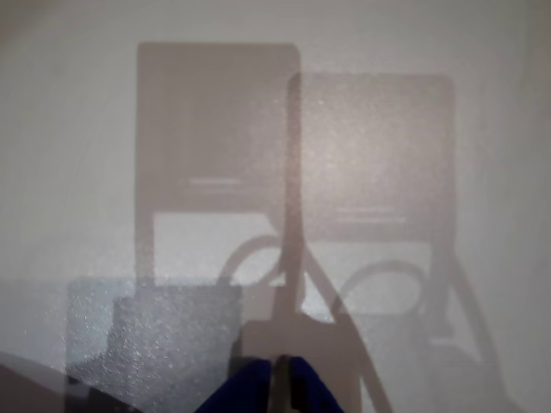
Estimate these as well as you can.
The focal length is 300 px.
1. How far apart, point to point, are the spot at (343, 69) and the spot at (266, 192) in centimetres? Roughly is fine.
Estimated: 6 centimeters.
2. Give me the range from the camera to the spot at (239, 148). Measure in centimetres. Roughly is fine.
It's roughly 12 centimeters from the lens.
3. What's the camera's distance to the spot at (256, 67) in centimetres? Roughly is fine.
Roughly 13 centimeters.
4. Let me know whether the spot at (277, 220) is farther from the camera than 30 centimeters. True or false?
False
